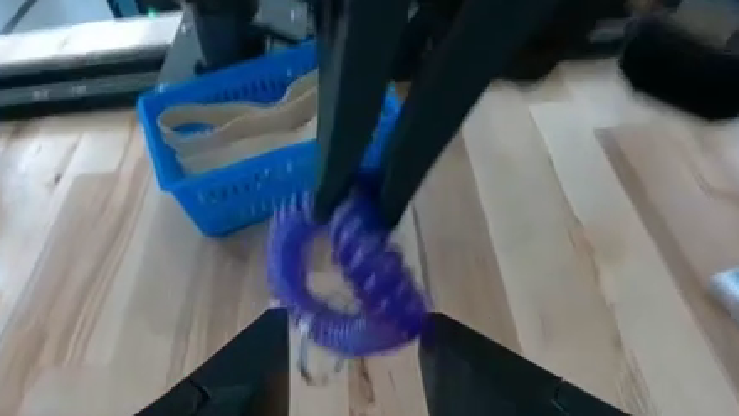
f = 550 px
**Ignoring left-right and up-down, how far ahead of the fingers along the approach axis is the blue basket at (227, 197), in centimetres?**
23

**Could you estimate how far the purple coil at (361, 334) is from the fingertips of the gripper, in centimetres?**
1

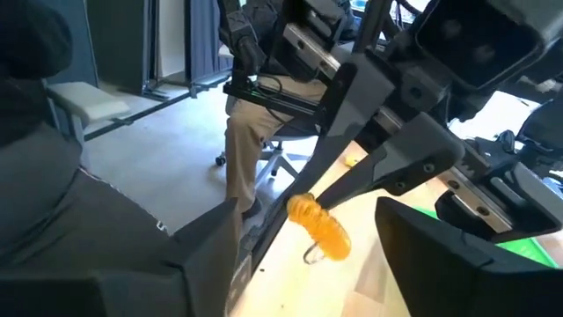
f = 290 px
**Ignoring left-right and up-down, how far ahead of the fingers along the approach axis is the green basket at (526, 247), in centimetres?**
18

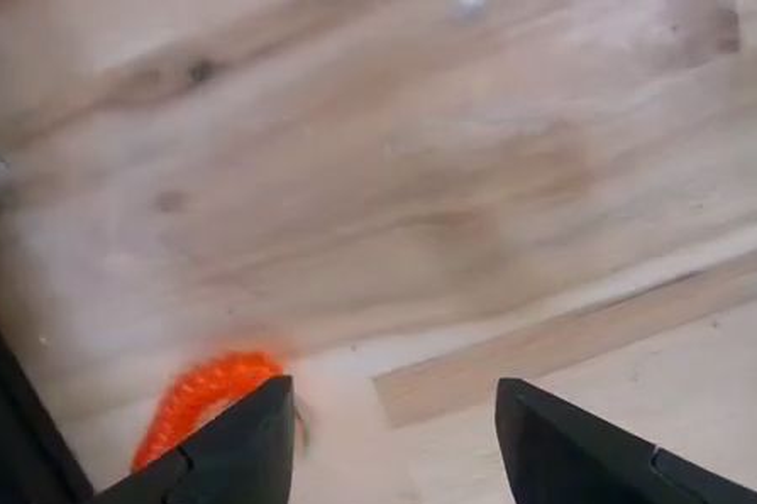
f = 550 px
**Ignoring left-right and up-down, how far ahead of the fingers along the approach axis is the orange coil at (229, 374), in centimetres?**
2

